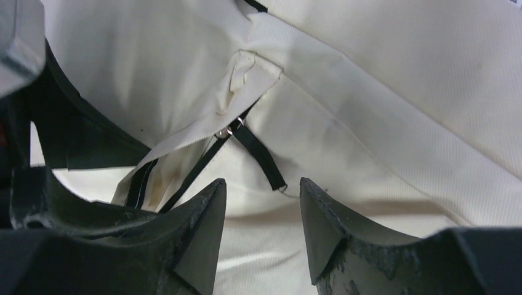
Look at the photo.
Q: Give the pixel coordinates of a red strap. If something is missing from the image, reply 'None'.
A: None
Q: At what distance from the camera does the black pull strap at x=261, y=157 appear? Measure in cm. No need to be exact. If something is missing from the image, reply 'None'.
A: 17
